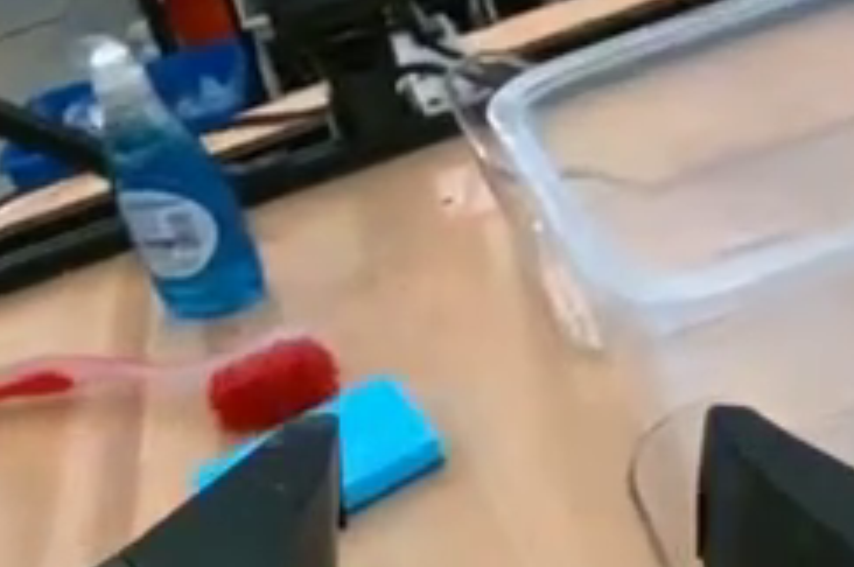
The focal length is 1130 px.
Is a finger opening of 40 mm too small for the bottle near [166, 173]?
yes
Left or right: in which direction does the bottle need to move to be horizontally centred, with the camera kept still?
right
